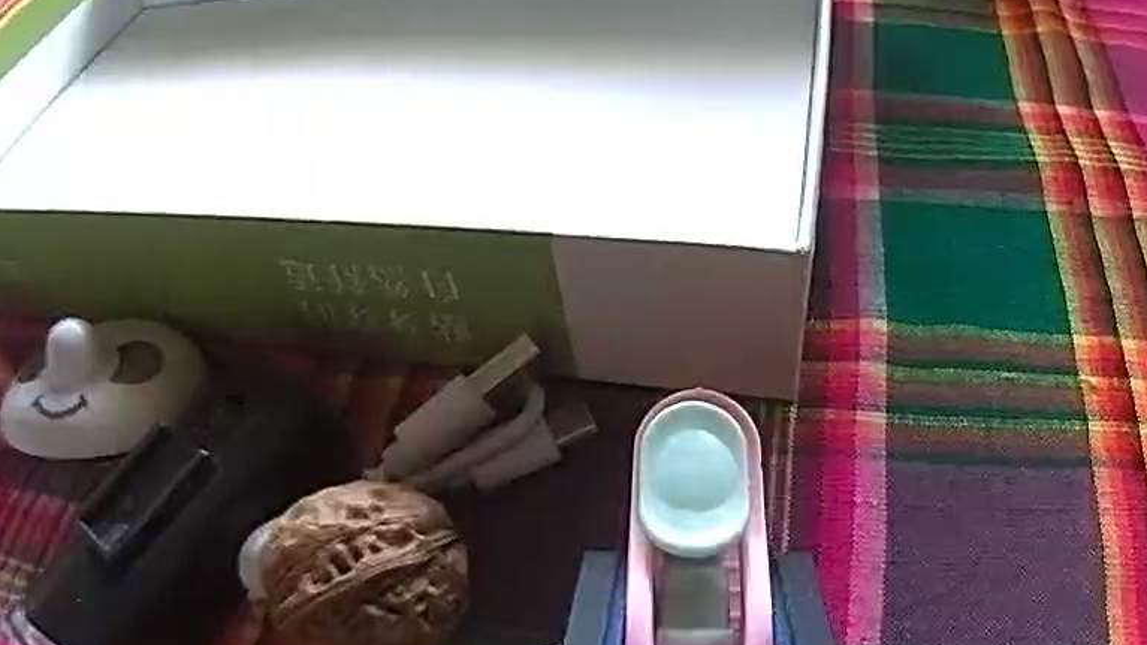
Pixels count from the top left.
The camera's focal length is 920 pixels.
**Question:** how wide would u say the white lid at (x=688, y=478) is
(Unit: mm) Just the number.
**Answer:** 14

**Question:** How far are the shallow green-and-white box at (x=431, y=118) and the white lid at (x=688, y=478) from each other (mm)? Just the number.
**Answer:** 134

